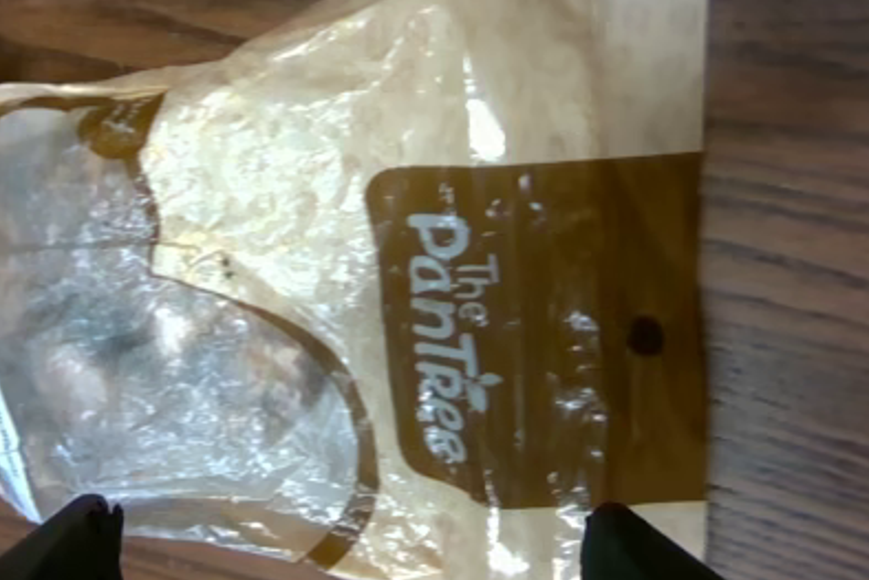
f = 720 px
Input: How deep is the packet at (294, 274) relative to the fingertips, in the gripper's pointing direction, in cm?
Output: 6.3
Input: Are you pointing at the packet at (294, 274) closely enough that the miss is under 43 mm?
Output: yes
